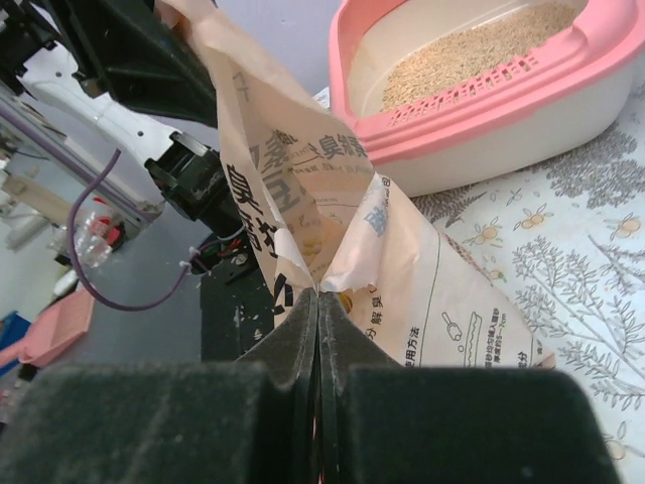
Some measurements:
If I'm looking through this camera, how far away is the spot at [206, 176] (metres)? 0.480
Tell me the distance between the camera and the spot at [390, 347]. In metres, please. 0.166
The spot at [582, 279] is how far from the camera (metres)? 0.265
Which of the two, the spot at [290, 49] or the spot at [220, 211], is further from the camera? spot at [290, 49]
